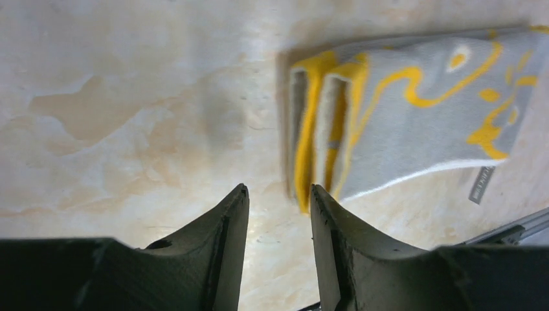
The gripper needs to line up with the grey-and-yellow towel @ (408, 103); what side-to-side move does that take, in cm? Roughly is fine. Answer in a sentence.
Answer: Lining my fingers up with the grey-and-yellow towel @ (408, 103) takes a sideways move of 9 cm right.
Advance the TCP 3.3 cm along its approach direction: would it remain short of the grey-and-yellow towel @ (408, 103)? Answer yes or no.
Answer: Yes.
